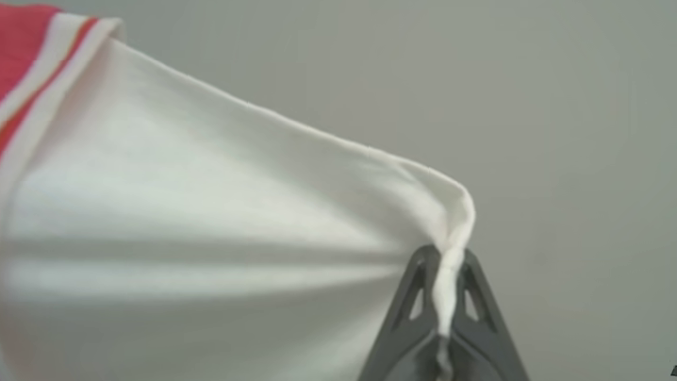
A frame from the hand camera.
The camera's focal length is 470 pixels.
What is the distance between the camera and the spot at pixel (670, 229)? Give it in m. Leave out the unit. 0.479
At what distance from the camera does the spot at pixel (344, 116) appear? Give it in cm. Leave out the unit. 53.0
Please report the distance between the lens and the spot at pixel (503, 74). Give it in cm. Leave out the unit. 47.0
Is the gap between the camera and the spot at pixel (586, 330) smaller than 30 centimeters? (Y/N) N
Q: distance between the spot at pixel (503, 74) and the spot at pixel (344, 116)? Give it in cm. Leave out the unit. 18.0
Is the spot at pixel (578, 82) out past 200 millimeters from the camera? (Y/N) Y
